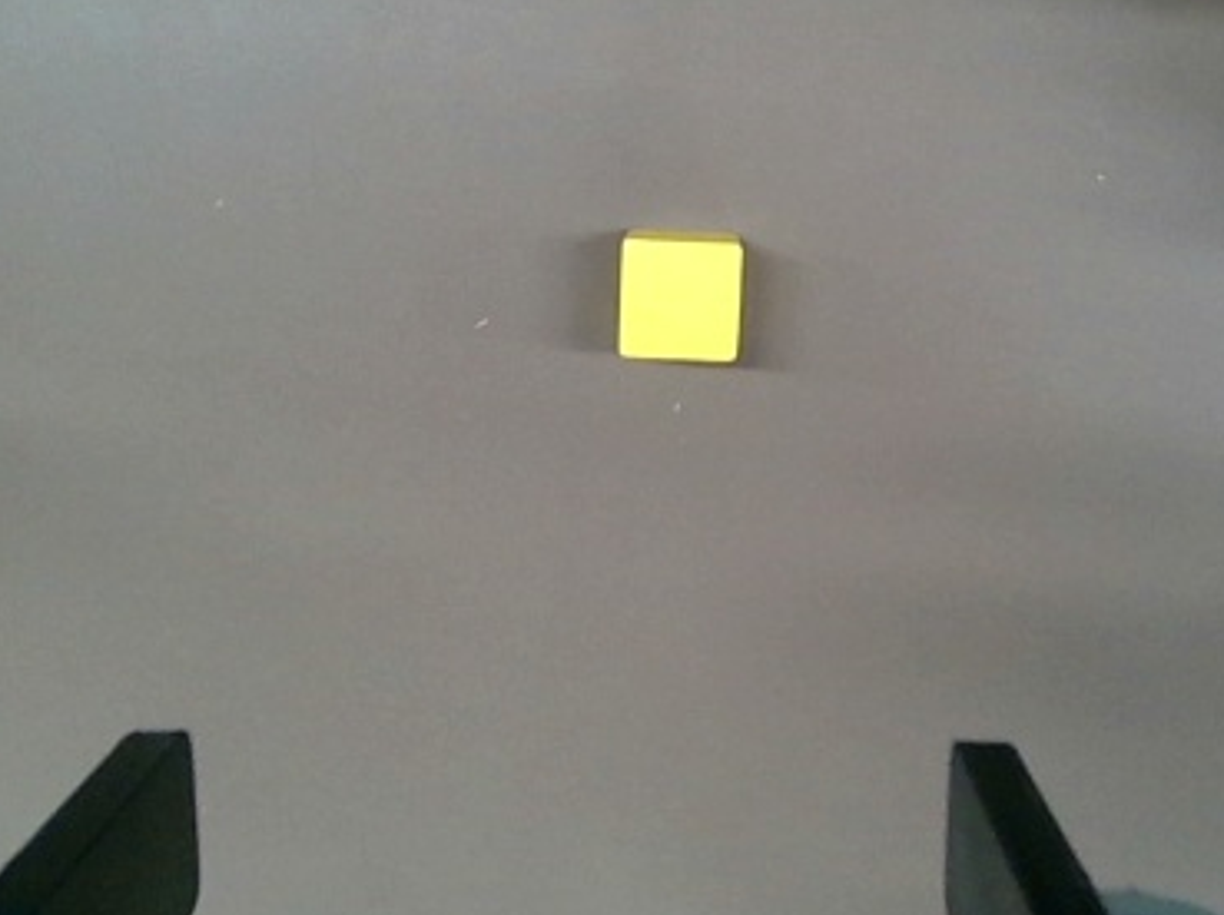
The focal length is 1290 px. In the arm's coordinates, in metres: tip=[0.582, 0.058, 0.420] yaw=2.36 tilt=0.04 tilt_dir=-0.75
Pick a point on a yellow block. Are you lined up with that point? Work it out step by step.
Yellow block: pixel (678, 316)
Where the gripper would land: (666, 344)
Gap right in the picture ~ 0.005 m
Gap up in the picture ~ 0.012 m
Picture right, in the arm's axes = (cos(yaw), sin(yaw)) = (cos(2.36), sin(2.36)) = (-0.710, 0.704)
Picture up, in the arm's axes = (-sin(yaw), cos(yaw)) = (-0.704, -0.710)
Move = gap right * picture right + gap up * picture up = 0.005 * (-0.710, 0.704) + 0.012 * (-0.704, -0.710) = (-0.012, -0.005) m
New position = tip + move = (0.582, 0.058) + (-0.012, -0.005) = (0.570, 0.053) m
Distance to move = sqrt((-0.012)**2 + (-0.005)**2) = 0.013 m
Lined up (within 0.02 m)? 0.013 < 0.02, so yes
